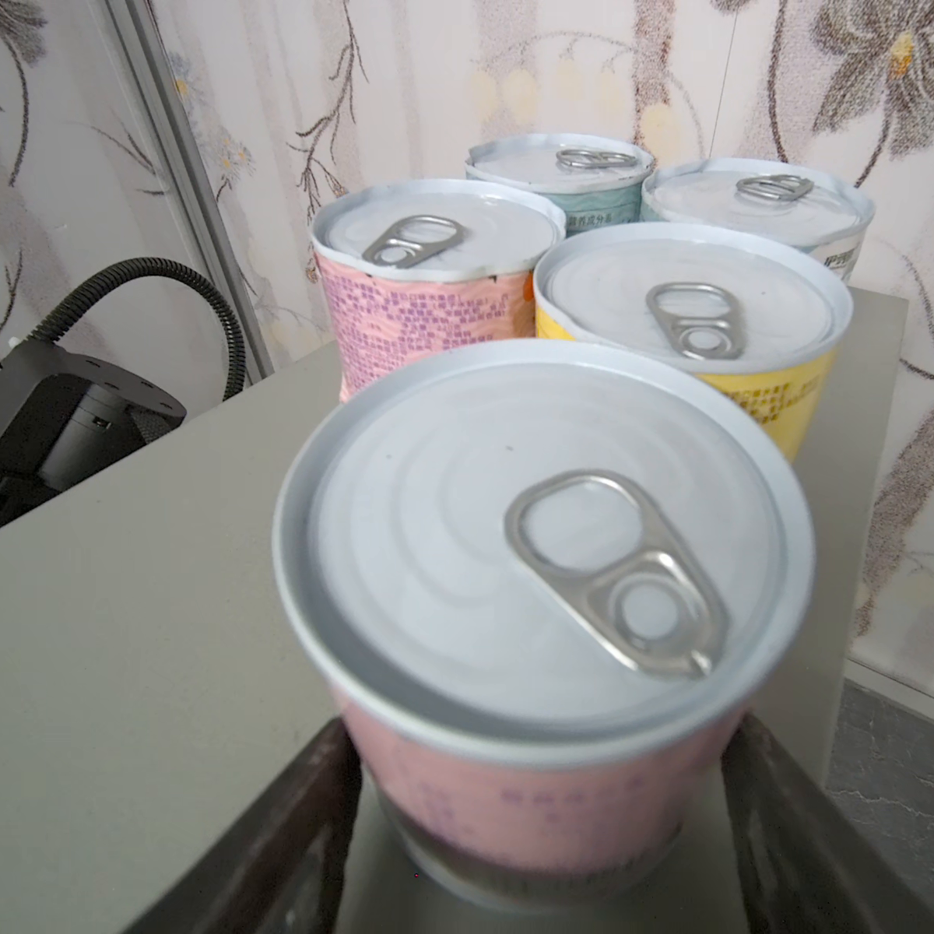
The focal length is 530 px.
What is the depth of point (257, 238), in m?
0.66
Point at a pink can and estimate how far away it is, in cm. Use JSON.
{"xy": [541, 567], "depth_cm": 6.8}
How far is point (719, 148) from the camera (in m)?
0.37
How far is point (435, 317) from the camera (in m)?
0.14
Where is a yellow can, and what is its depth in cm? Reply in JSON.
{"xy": [685, 324], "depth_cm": 11.9}
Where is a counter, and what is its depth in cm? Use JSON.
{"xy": [14, 647], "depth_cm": 12.4}
